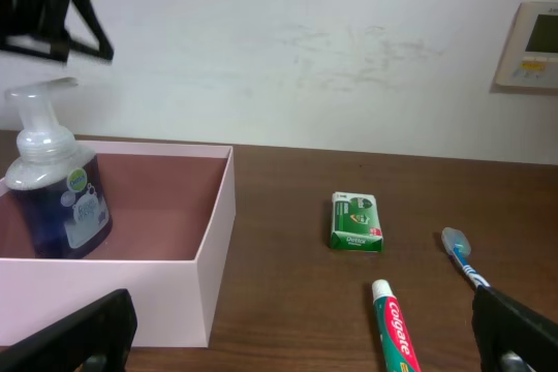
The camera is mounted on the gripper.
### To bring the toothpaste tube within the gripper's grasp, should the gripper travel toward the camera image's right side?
yes

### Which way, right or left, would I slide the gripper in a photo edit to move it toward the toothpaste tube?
right

